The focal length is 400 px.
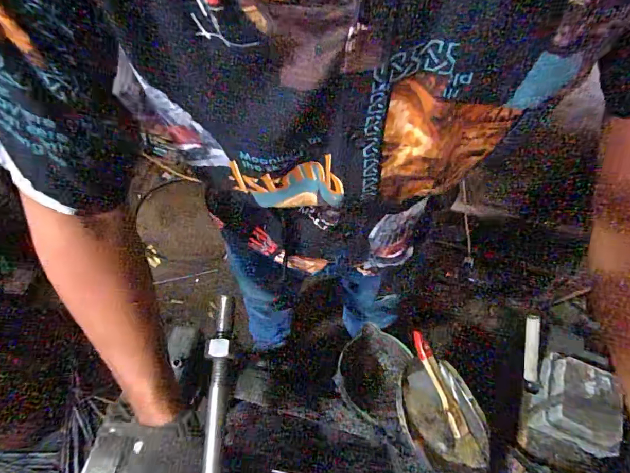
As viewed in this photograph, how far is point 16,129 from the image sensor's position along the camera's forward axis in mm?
253

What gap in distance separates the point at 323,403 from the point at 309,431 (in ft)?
0.14

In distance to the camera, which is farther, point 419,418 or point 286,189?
point 419,418

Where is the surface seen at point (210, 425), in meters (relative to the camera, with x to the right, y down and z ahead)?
(-0.091, 0.165, 0.345)

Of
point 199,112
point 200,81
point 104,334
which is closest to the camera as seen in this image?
point 200,81

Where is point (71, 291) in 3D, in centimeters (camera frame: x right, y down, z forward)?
(-21.4, 4.9, 34.7)

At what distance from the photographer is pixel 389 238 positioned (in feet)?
1.59

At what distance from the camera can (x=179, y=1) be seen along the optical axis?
0.20 meters

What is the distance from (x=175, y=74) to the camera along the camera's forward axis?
0.25 meters

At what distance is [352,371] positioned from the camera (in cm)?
63.2

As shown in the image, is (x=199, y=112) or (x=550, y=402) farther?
(x=550, y=402)

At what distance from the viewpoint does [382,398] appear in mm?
609

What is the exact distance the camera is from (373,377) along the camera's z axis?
2.044ft

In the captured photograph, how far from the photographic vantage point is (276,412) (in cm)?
61.7

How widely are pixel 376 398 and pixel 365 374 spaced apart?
0.04 metres

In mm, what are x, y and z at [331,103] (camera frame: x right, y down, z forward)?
(10, -83, 249)

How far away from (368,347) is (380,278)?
115 millimetres

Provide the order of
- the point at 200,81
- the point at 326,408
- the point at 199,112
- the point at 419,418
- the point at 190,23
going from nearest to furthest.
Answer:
1. the point at 190,23
2. the point at 200,81
3. the point at 199,112
4. the point at 419,418
5. the point at 326,408

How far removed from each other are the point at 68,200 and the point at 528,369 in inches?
27.57

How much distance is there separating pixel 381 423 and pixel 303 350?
0.16m

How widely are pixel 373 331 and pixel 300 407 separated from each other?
0.536 feet

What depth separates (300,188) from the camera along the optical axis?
34.5 cm

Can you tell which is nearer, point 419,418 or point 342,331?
point 419,418
